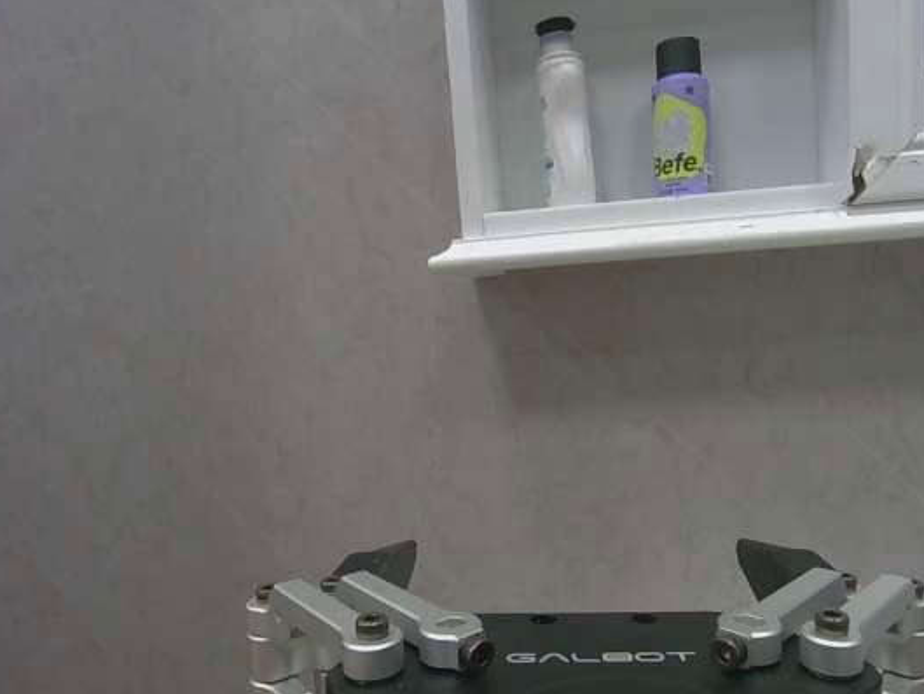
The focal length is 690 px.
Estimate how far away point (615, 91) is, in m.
0.580
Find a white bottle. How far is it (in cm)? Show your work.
Location: (561, 70)
Edges: (542, 113), (587, 109)
Span in pixels = sqrt((587 - 542)^2 + (113 - 109)^2) = 45 px
Real span: about 3.5 cm
Depth = focal length * real span / span in pixels = 690 * 3.5 / 45 = 53.7 cm
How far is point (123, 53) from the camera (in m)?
0.636
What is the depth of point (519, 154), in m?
0.598
